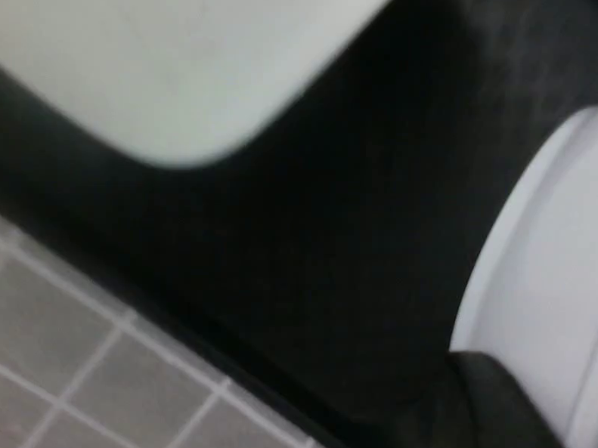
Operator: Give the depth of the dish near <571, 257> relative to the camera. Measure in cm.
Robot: 10.3 cm
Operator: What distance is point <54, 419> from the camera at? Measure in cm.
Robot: 24.0 cm
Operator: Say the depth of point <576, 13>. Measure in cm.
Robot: 21.6 cm
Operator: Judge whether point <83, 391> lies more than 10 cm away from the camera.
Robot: yes
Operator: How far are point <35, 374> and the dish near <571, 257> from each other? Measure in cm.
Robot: 18.9 cm
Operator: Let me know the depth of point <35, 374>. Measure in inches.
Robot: 9.1 in
